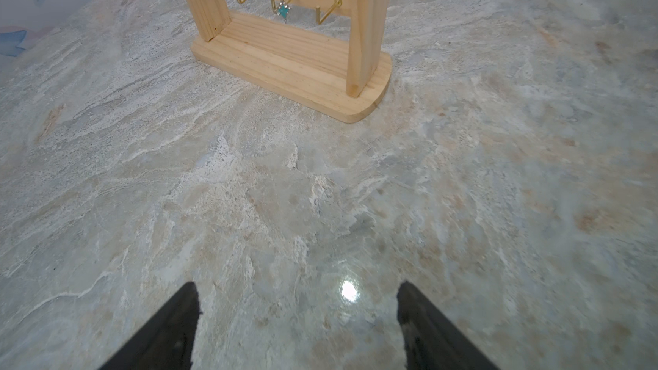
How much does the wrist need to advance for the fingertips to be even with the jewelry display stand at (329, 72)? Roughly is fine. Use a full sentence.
Along where the gripper points, the separation between its tips and the jewelry display stand is 213 millimeters.

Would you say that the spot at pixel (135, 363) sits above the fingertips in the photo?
No.

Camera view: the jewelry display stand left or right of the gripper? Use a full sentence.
With respect to the fingers, the jewelry display stand is located on the right.

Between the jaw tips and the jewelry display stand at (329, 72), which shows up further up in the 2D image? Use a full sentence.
The jewelry display stand at (329, 72) is further up in the 2D image.

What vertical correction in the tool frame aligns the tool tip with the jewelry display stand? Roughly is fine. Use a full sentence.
Looking through the wrist camera, the vertical separation between the gripper's forward line and the jewelry display stand is 35 millimeters up.

